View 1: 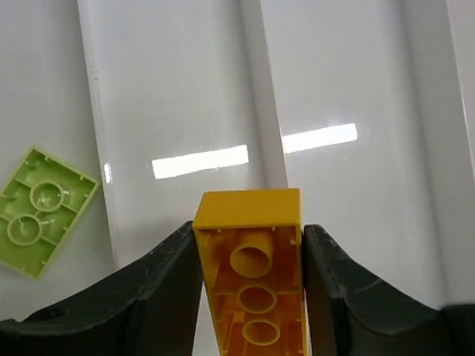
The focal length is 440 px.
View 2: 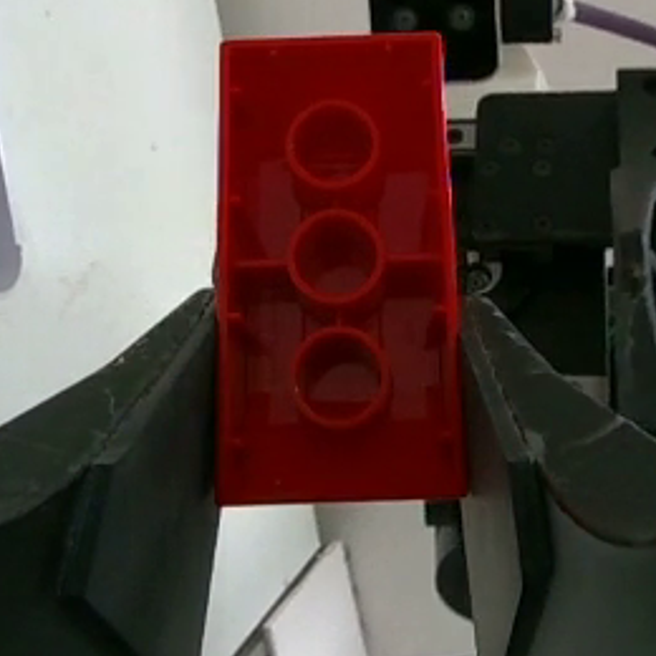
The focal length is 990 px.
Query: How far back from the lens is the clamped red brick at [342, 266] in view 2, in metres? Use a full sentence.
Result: Relative to the camera, the clamped red brick at [342, 266] in view 2 sits at a depth of 0.137 m.
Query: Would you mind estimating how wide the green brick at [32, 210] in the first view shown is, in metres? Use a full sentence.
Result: Edge to edge, the green brick at [32, 210] in the first view shown spans 0.030 m.
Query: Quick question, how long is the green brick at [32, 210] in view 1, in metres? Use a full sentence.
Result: Measured end to end, the green brick at [32, 210] in view 1 is approximately 0.046 m.
